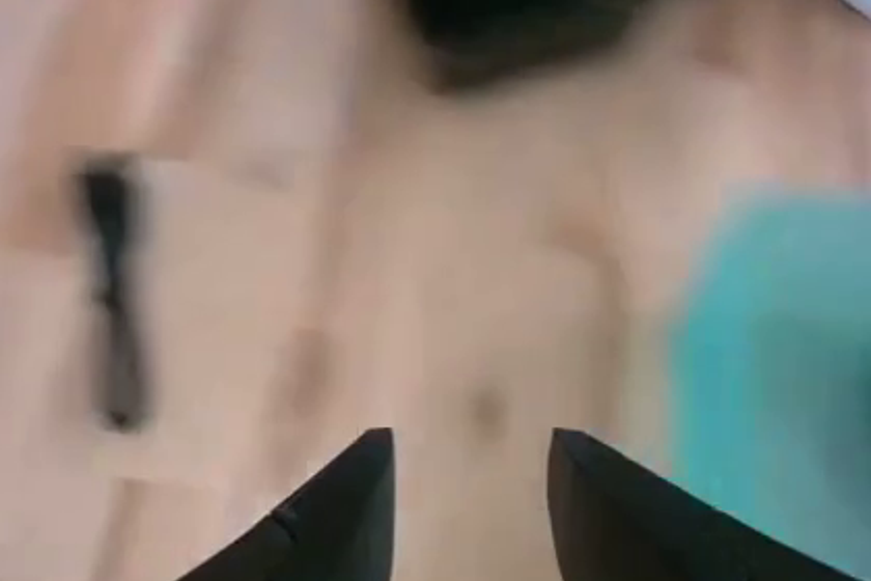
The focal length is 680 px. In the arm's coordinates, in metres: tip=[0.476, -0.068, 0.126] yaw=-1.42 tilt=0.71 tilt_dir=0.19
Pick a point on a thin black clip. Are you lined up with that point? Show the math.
Thin black clip: pixel (117, 289)
Where the gripper would land if it went straight down: (463, 533)
Error right in the picture ~ -0.130 m
Error up in the picture ~ 0.089 m
Picture right, in the arm's axes = (cos(yaw), sin(yaw)) = (cos(-1.42), sin(-1.42)) = (0.150, -0.989)
Picture up, in the arm's axes = (-sin(yaw), cos(yaw)) = (0.989, 0.150)
Move = error right * picture right + error up * picture up = -0.130 * (0.150, -0.989) + 0.089 * (0.989, 0.150) = (0.069, 0.142) m
New position = tip + move = (0.476, -0.068) + (0.069, 0.142) = (0.545, 0.074) m
Distance to move = sqrt(0.069**2 + 0.142**2) = 0.158 m
Lined up (within 0.02 m)? 0.158 >= 0.02, so no
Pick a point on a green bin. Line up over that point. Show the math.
Green bin: pixel (859, 374)
Where the gripper would land if it went straight down: (463, 533)
Error right in the picture ~ 0.147 m
Error up in the picture ~ 0.056 m
Picture right, in the arm's axes = (cos(yaw), sin(yaw)) = (cos(-1.42), sin(-1.42)) = (0.150, -0.989)
Picture up, in the arm's axes = (-sin(yaw), cos(yaw)) = (0.989, 0.150)
Move = error right * picture right + error up * picture up = 0.147 * (0.150, -0.989) + 0.056 * (0.989, 0.150) = (0.077, -0.137) m
New position = tip + move = (0.476, -0.068) + (0.077, -0.137) = (0.553, -0.205) m
Distance to move = sqrt(0.077**2 + (-0.137)**2) = 0.157 m
Lined up before moving (within 0.02 m)? 0.157 >= 0.02, so no
